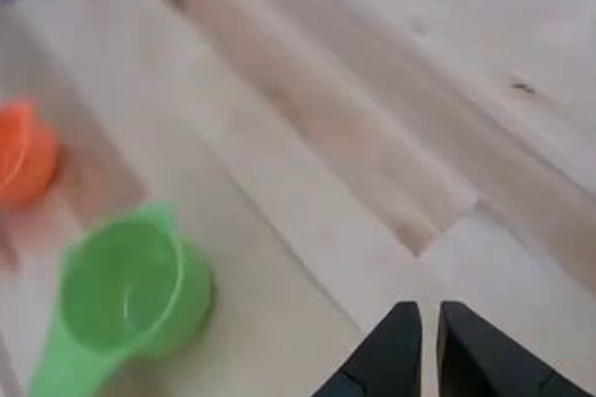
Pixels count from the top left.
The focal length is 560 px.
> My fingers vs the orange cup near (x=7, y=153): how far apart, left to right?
241 mm left or so.
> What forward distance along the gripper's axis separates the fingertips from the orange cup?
About 238 mm.
